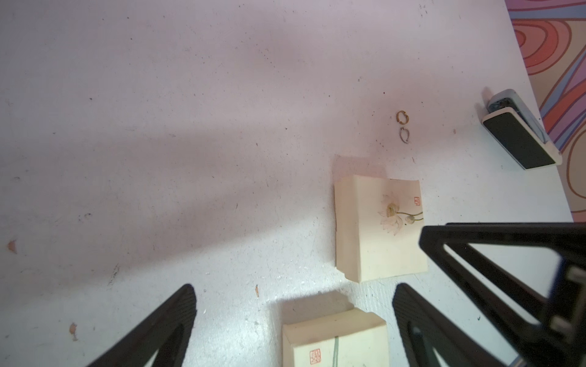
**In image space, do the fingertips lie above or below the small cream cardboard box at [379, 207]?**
Below.

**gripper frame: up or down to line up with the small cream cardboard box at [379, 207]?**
Down.

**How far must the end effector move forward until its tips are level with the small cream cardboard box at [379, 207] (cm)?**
10.4 centimeters.

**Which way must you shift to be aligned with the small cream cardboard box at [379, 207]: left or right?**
Right.

